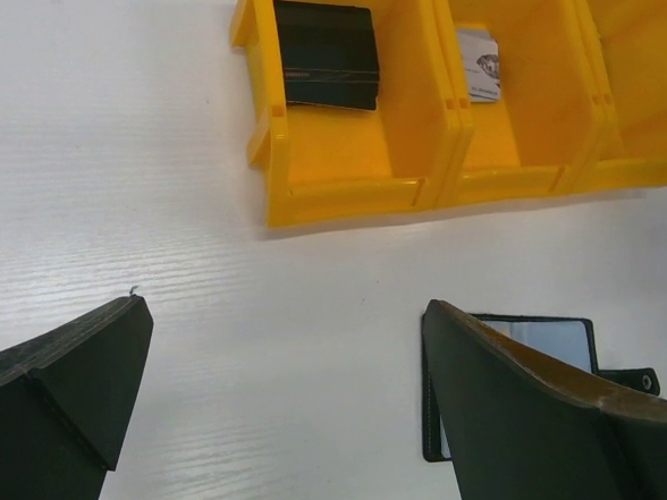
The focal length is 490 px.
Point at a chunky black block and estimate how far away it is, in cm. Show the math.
Pixel: (326, 54)
Edge pixels: (322, 105), (329, 5)
Apparent span = √((329 - 322)² + (105 - 5)²) = 100 px
True span ≈ 7.4 cm
Distance = focal length × true span / apparent span = 490 × 7.4 / 100 = 36.3 cm
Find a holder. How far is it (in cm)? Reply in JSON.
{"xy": [556, 340], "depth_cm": 38.5}
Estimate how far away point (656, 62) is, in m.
0.410
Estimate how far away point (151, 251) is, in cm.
31.4
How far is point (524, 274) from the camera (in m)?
0.393
